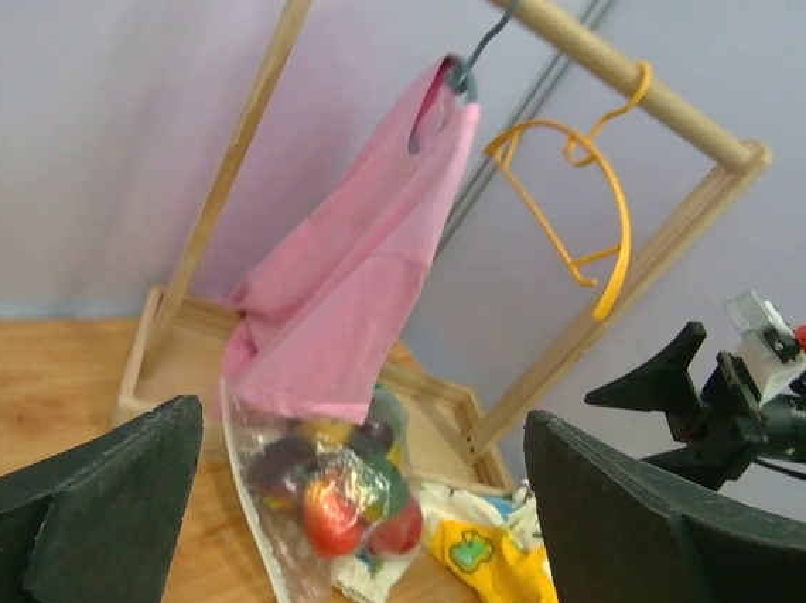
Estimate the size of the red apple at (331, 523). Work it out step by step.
Physical size ≈ 8.0 cm
Edges: (315, 479), (343, 553)
Size in the image = √((343 - 315)² + (553 - 479)²) = 79 px
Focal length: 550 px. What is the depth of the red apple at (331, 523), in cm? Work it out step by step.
Depth = focal length × physical size / size in the image = 550 × 8.0 / 79 = 55.7 cm
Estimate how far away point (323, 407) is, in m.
0.511
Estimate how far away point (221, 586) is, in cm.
55.5
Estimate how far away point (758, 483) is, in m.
0.745
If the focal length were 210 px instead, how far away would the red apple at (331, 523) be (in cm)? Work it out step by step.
Depth = focal length × physical size / size in the image = 210 × 8.0 / 79 = 21.3 cm
